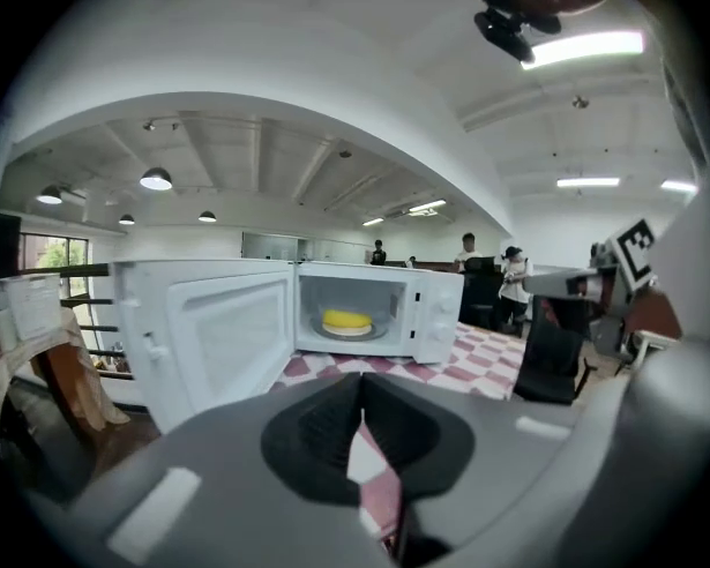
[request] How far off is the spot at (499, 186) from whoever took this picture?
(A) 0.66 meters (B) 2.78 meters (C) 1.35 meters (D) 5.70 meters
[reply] B
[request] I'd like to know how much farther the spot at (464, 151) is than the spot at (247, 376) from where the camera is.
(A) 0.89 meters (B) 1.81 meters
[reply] B
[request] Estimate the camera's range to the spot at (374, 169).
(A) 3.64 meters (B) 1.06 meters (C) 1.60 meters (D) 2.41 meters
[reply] A
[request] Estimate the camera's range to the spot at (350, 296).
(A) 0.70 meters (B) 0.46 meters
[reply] A
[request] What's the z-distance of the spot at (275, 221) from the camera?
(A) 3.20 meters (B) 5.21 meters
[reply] B
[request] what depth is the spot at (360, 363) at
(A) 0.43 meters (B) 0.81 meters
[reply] A
